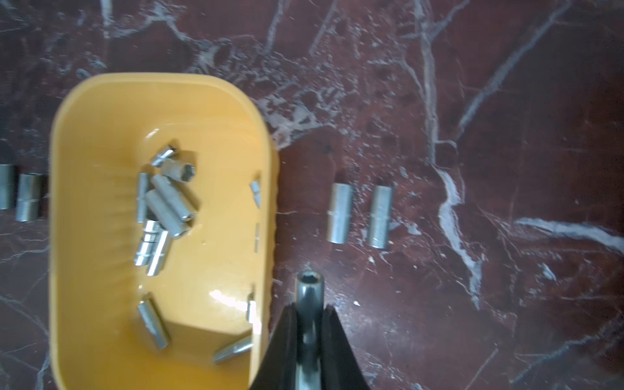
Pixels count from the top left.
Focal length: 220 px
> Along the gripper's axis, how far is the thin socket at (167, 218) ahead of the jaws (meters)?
0.107 m.
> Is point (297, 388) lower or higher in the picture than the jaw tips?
Lower.
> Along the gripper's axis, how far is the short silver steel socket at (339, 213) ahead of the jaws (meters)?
0.092 m.
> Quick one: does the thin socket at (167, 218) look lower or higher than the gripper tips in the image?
Higher.
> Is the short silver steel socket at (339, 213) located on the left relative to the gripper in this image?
No.
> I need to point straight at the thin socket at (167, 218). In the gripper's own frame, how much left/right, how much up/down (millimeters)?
130 mm to the left / 22 mm down.
